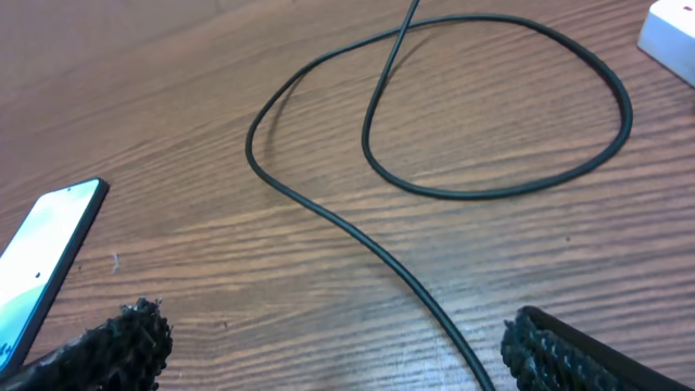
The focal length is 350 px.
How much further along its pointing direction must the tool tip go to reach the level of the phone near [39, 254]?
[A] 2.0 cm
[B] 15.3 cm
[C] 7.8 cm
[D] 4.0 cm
[B] 15.3 cm
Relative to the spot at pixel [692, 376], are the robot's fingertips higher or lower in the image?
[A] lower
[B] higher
[B] higher
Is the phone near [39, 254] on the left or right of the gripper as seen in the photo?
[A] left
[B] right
[A] left
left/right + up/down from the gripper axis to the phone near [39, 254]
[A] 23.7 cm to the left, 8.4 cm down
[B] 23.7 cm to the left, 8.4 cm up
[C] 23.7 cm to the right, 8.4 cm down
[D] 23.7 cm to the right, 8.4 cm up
[A] 23.7 cm to the left, 8.4 cm down
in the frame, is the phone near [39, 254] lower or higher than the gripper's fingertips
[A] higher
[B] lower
[A] higher
